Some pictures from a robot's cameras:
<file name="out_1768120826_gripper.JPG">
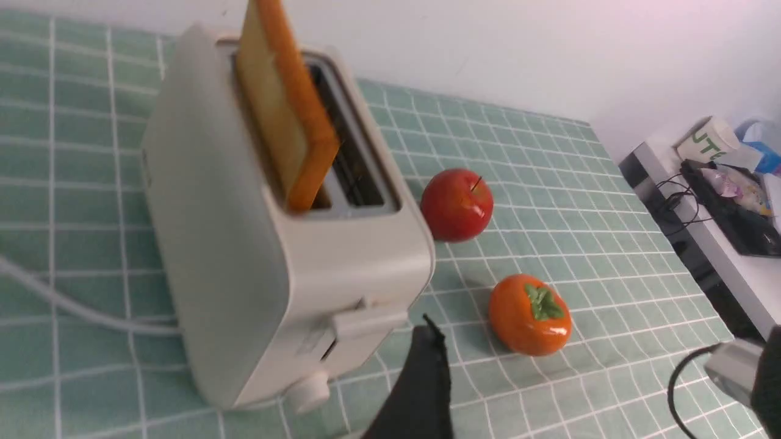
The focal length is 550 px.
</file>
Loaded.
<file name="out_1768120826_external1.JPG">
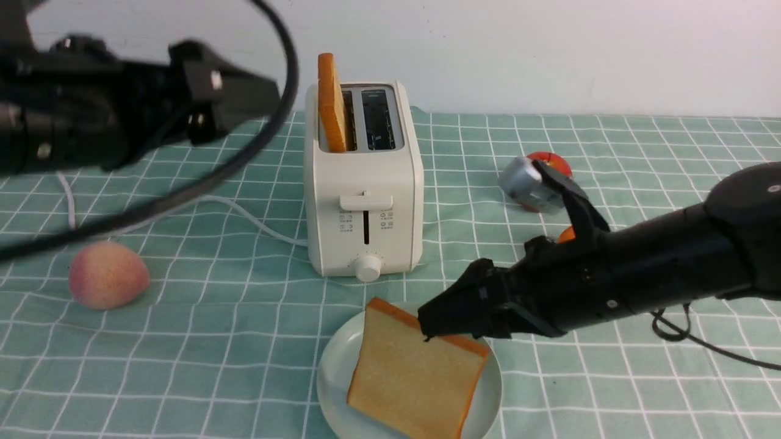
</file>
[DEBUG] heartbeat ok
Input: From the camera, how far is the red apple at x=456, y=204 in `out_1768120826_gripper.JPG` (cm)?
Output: 58.0
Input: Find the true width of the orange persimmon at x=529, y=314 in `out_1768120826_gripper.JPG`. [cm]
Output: 8.9
